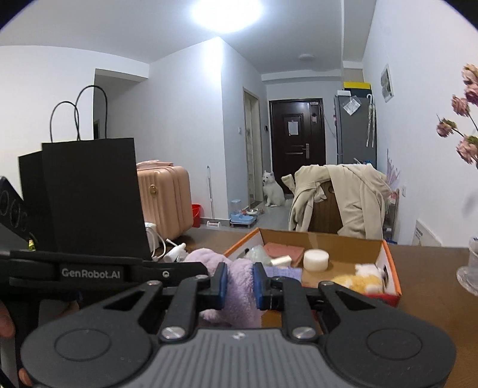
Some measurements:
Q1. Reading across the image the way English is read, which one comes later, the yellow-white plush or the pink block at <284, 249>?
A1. the yellow-white plush

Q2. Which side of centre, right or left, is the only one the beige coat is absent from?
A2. left

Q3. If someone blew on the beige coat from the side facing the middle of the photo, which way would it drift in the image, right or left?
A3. right

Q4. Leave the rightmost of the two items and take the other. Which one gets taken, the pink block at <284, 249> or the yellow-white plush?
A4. the pink block

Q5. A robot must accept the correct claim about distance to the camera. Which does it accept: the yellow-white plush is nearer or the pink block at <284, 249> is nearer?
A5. the yellow-white plush is nearer

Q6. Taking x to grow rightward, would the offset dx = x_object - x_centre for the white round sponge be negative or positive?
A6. positive

